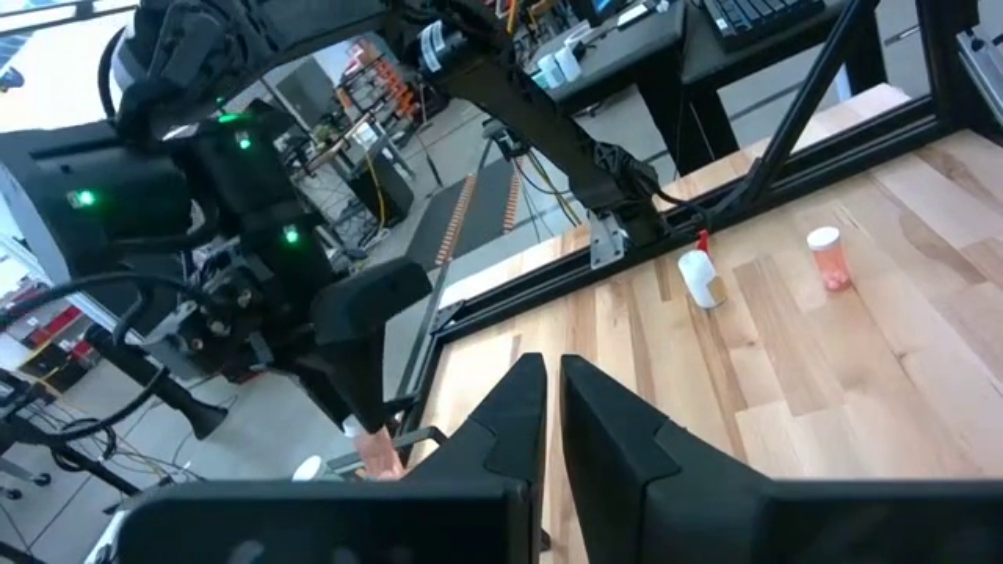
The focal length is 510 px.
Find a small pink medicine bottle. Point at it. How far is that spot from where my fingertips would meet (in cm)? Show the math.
Where the fingertips would meet: at (553, 375), depth ≈ 11.0 cm
Small pink medicine bottle: at (823, 237), depth ≈ 46.6 cm
Ahead = object depth − fingertip depth = 46.6 − 11.0 = 35.6 cm
Right of the fingertips ≈ 28.3 cm
Down from the fingertips ≈ -6.5 cm
Straight-line distance = √(ahead² + right² + down²) = √(35.6² + 28.3² + (-6.5)²) = 45.9 cm
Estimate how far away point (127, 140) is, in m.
0.26
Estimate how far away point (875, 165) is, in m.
0.57
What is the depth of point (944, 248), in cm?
44.8
